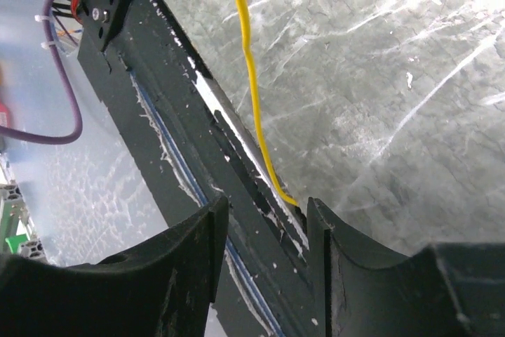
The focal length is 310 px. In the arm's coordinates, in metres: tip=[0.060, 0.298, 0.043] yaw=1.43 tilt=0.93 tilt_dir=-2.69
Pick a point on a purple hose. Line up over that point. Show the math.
Purple hose: at (16, 135)
Where the gripper would land: (305, 192)
Error right in the image ≈ -0.193 m
Error up in the image ≈ 0.032 m
Image right, in the arm's axes = (cos(yaw), sin(yaw)) = (cos(1.43), sin(1.43)) = (0.140, 0.990)
Image up, in the arm's axes = (-sin(yaw), cos(yaw)) = (-0.990, 0.140)
Move = error right · image right + error up · image up = -0.193 · (0.140, 0.990) + 0.032 · (-0.990, 0.140) = (-0.059, -0.187) m
New position = tip + move = (0.060, 0.298) + (-0.059, -0.187) = (0.001, 0.111) m
Length of the move = √((-0.059)² + (-0.187)²) = 0.196 m
Lined up before moving (within 0.02 m)? 0.196 ≥ 0.02, so no
